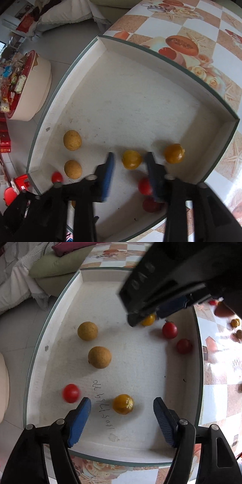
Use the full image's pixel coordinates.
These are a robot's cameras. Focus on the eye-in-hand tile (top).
How far does the shallow white tray located at x=133, y=89 lie from the point of view of this shot?
A) 5.4 in
B) 3.1 in
Answer: A) 5.4 in
How much jaw opening does the yellow tomato located at x=132, y=159 require?
Answer: 0.9 in
Estimate the true distance between the yellow tomato located at x=132, y=159 and the orange tomato located at x=175, y=153.
A) 0.9 in
B) 1.7 in
Answer: B) 1.7 in
